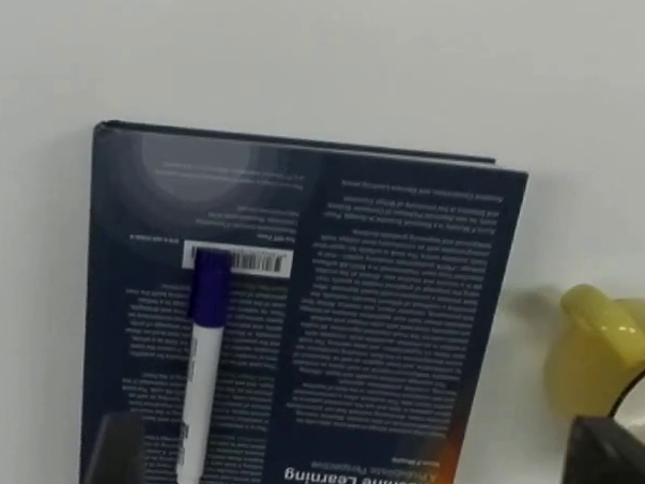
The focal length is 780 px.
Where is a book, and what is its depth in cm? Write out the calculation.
Pixel: (304, 357)
Edges: (83, 331), (479, 371)
Apparent span = sqrt((479 - 83)**2 + (371 - 331)**2) = 398 px
Real span ~ 21.0 cm
Distance = focal length * real span / apparent span = 780 * 21.0 / 398 = 41.2 cm
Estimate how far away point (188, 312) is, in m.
0.402
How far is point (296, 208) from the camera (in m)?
0.387
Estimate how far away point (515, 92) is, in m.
0.397
